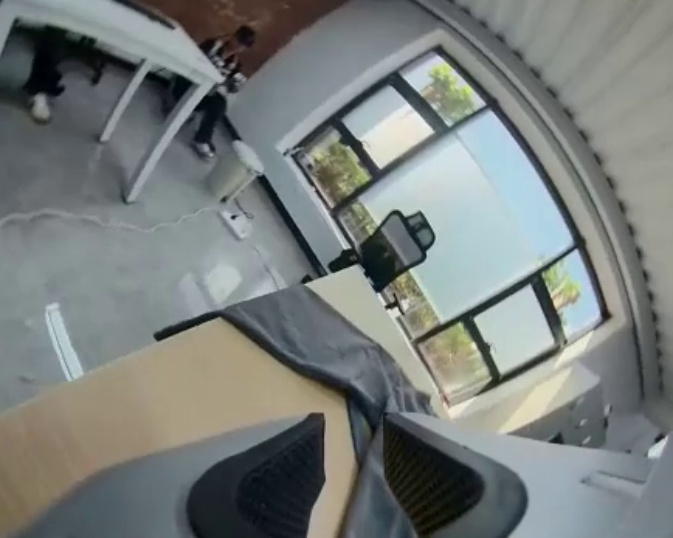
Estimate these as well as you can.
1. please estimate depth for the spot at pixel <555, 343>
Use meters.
~1.83 m
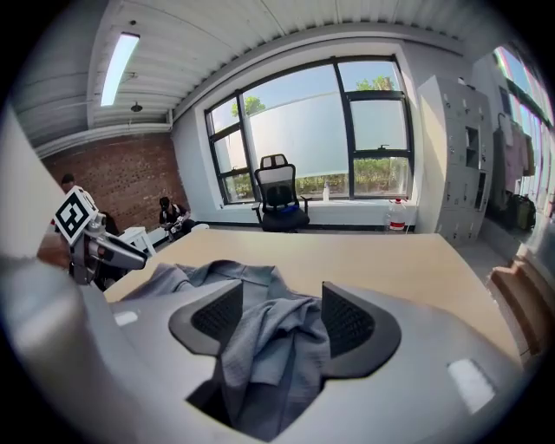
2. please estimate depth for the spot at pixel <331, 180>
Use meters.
~1.88 m
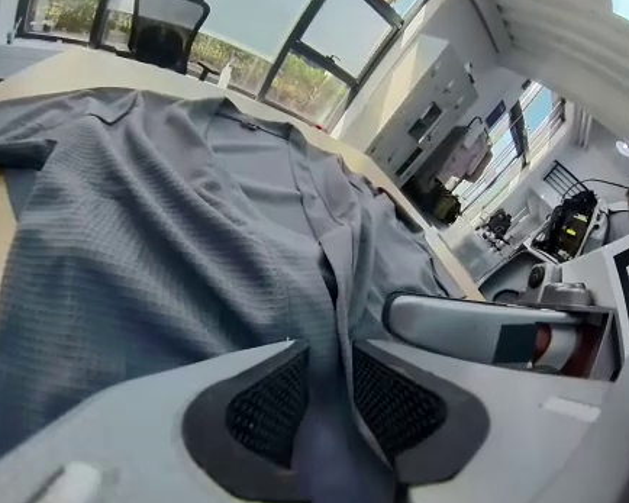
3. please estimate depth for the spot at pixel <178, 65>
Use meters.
~1.06 m
